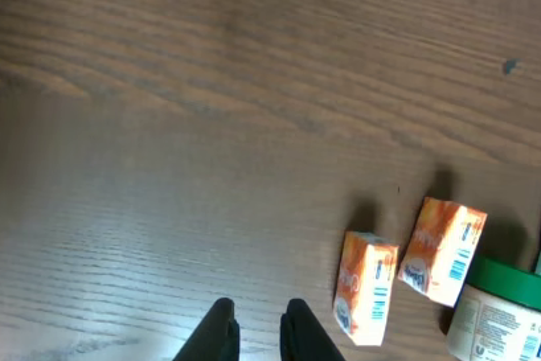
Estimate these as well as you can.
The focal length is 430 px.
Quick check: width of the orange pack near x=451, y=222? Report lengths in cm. My estimate is 4.8 centimeters.
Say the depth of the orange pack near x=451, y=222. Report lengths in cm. It's 31.7 centimeters away.
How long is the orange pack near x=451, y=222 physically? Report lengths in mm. 71 millimeters.
